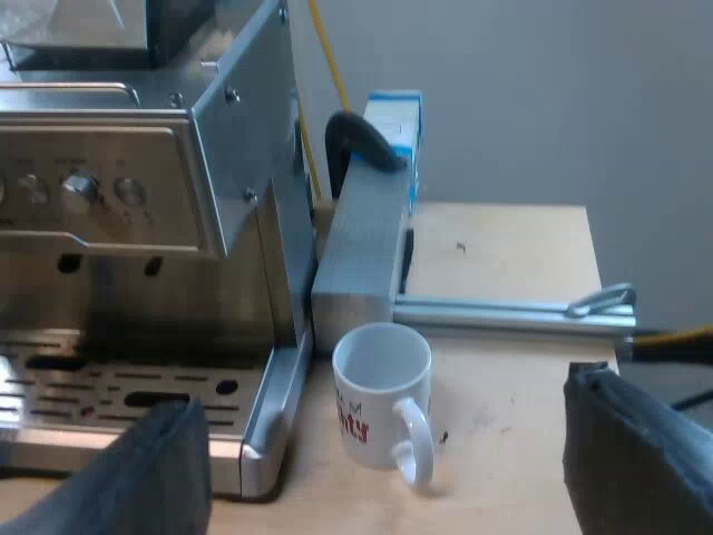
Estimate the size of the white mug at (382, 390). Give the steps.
Real span ≈ 12.1 cm
Endpoints: (381, 323), (384, 467)
Span in pixels = √((384 − 381)² + (467 − 323)²) = 144 px
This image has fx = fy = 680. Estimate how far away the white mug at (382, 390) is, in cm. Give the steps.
Depth = focal length × real span / span in pixels = 680 × 12.1 / 144 = 57.1 cm
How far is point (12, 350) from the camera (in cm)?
63.8
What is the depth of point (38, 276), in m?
0.620
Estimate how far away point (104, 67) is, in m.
0.443
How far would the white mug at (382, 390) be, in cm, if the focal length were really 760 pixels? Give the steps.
Depth = focal length × real span / span in pixels = 760 × 12.1 / 144 = 63.9 cm
